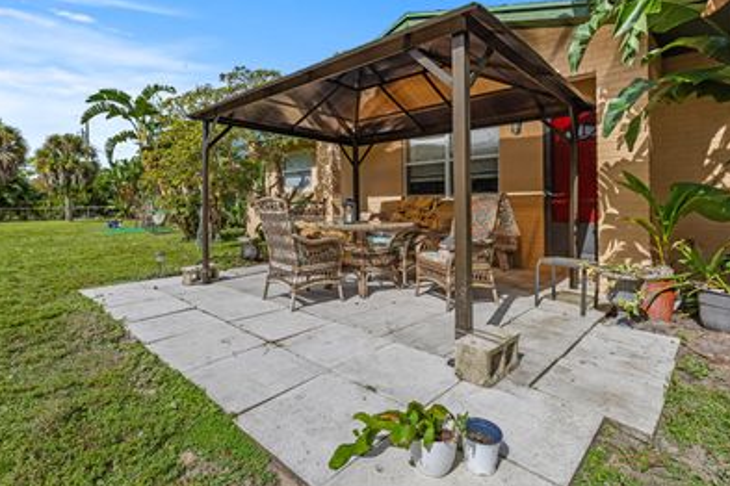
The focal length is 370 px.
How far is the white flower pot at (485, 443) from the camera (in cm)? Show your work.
Endpoints: (482, 418), (482, 476)
Physical size ≈ 26.1 cm
Apparent size = 476 - 418 = 58 px
Depth = focal length × physical size / apparent size = 370 × 26.1 / 58 = 166.5 cm
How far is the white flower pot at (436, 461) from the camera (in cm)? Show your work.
Endpoints: (410, 459), (456, 459)
Physical size ≈ 20.4 cm
Apparent size = 456 - 410 = 46 px
Depth = focal length × physical size / apparent size = 370 × 20.4 / 46 = 164.1 cm
